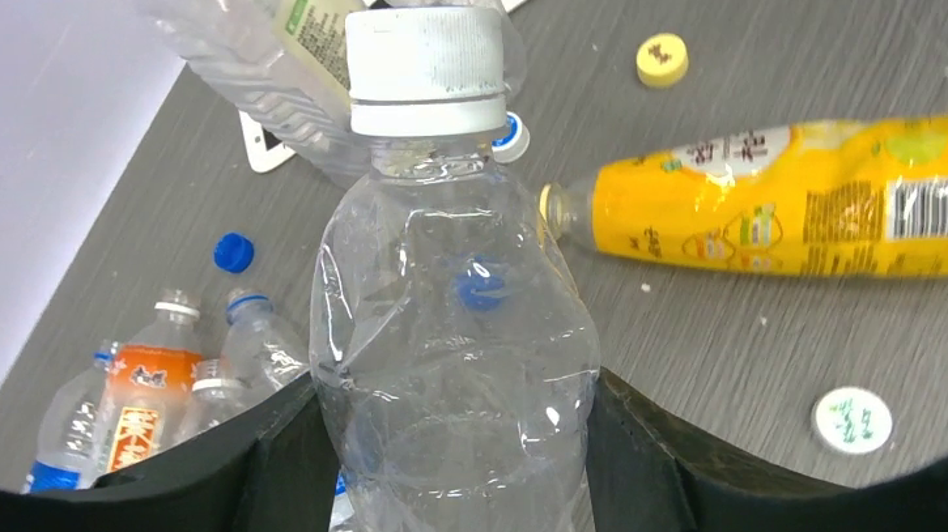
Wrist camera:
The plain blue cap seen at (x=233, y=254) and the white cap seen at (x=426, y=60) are forty centimetres apart.
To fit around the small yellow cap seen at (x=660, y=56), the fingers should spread three centimetres.
